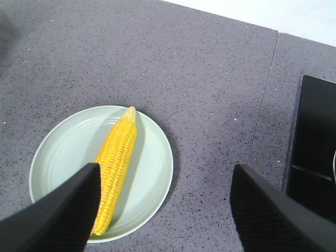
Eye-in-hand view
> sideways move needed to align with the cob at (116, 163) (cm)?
left by 6.6 centimetres
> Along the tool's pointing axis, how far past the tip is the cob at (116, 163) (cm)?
approx. 19.5 centimetres
